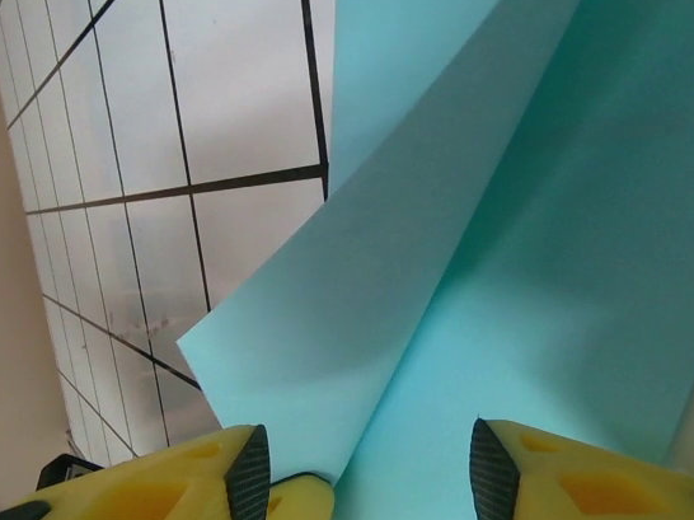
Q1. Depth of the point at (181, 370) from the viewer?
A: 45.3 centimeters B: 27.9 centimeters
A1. B

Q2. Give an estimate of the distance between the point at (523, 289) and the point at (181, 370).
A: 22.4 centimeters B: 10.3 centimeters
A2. A

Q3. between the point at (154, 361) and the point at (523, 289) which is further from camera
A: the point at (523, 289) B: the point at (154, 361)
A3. B

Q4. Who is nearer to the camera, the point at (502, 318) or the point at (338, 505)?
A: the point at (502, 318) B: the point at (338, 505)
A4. A

